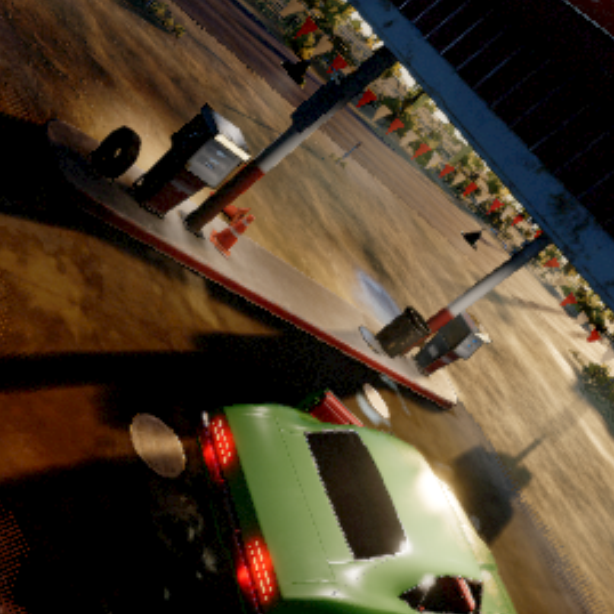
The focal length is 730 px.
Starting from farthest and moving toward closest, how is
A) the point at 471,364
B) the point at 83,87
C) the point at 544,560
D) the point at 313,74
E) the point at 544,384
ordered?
the point at 313,74
the point at 544,384
the point at 471,364
the point at 544,560
the point at 83,87

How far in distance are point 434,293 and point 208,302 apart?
542 inches

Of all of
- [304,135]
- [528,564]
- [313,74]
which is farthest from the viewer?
[313,74]

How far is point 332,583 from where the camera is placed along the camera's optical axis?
6202 mm

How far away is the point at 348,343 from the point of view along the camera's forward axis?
13.1 m

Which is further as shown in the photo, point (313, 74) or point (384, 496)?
point (313, 74)

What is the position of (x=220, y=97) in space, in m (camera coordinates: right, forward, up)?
(-2.07, 16.74, 5.04)

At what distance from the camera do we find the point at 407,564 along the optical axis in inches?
268

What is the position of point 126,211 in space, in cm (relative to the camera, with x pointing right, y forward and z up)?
(-230, 918, 126)

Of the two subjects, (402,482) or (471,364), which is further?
(471,364)

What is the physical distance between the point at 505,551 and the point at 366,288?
6.17 metres

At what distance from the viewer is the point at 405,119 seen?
152ft

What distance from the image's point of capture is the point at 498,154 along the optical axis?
11.4 ft

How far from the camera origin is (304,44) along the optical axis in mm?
32505

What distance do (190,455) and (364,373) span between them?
20.6ft

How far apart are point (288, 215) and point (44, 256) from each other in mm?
8593

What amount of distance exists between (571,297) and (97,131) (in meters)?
11.4

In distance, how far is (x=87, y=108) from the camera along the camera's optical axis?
10.6 metres

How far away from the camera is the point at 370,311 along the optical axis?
1644 cm

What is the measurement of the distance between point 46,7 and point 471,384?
13.6 m

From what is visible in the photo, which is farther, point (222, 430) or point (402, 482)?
point (402, 482)

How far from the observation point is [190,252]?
10.0 meters

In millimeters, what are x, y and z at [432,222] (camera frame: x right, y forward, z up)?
(5288, 30811, 3717)
